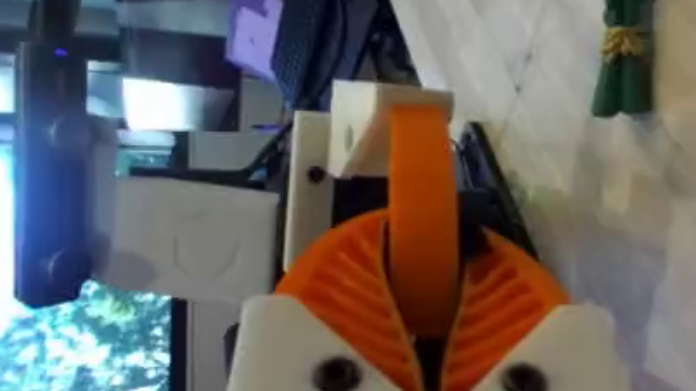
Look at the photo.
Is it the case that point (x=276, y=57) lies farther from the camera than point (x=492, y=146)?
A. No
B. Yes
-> B
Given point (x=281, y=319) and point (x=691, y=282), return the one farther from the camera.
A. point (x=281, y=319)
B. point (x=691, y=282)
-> B
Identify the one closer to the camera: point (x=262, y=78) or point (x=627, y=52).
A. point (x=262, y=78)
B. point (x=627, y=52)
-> B
